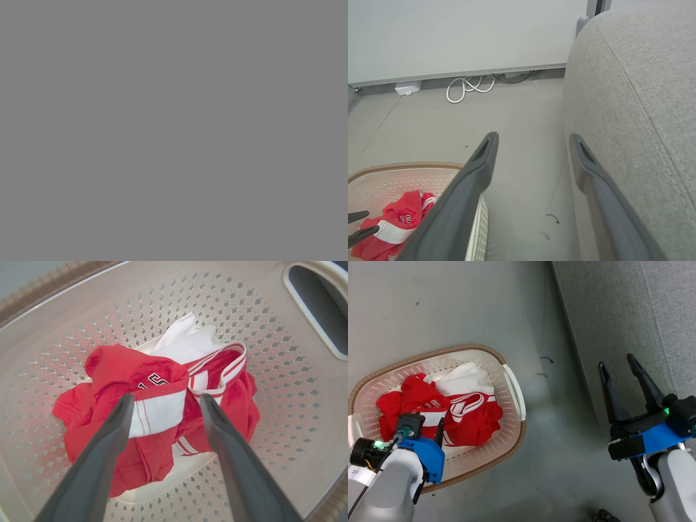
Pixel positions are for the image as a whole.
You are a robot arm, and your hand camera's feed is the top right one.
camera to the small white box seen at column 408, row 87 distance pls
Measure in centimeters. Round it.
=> about 76cm
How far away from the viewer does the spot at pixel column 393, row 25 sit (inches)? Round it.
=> about 22in
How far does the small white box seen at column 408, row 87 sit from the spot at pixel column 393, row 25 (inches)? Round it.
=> about 10in
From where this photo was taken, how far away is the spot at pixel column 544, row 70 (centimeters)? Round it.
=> about 78cm
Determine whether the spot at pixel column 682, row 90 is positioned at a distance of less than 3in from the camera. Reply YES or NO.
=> NO
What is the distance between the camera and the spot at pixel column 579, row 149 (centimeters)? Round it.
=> about 9cm
